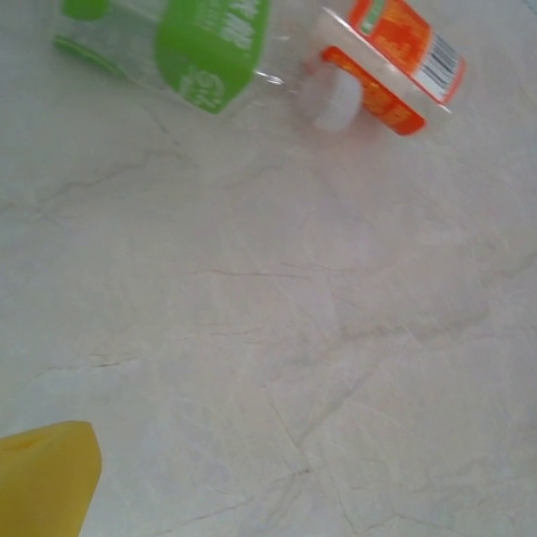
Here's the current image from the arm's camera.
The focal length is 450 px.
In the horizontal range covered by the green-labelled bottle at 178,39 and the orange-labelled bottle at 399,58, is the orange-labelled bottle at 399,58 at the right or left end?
right
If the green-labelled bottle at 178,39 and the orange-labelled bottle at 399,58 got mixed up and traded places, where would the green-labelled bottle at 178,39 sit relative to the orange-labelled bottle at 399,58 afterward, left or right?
right
